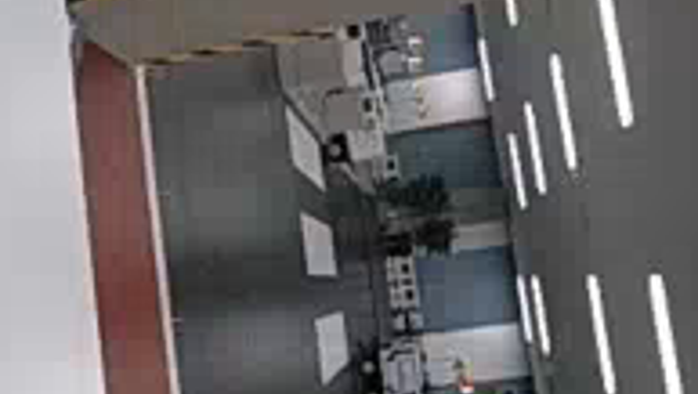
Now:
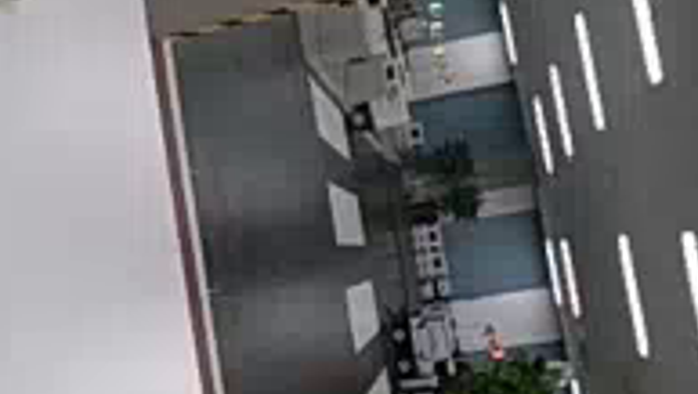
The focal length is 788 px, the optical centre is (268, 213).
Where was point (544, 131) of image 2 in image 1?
[518, 168]
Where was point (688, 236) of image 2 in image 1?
[656, 279]
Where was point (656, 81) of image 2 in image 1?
[627, 124]
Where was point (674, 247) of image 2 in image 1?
[641, 289]
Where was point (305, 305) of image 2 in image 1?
[275, 335]
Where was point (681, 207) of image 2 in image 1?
[650, 249]
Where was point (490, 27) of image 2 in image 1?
[468, 63]
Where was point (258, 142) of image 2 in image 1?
[231, 171]
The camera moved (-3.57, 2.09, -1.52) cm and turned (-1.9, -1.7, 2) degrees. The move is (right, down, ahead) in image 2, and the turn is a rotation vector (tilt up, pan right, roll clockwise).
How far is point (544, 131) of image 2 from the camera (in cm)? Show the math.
Match in image 1: (518, 168)
Lens distortion: small
Corrected for the turn = (518, 168) rotated by (1.9, 1.7, -2) degrees = (542, 132)
Parallax in x = 542 - 544 = -2 px, too small to triangulate
Estimated depth ≈ 964.3 cm
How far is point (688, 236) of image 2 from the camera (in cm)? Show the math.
Match in image 1: (656, 279)
Lens distortion: small
Corrected for the turn = (656, 279) rotated by (1.9, 1.7, -2) degrees = (686, 239)
Parallax in y = 239 - 236 = 3 px, too small to triangulate
Estimated depth ≈ 595.4 cm
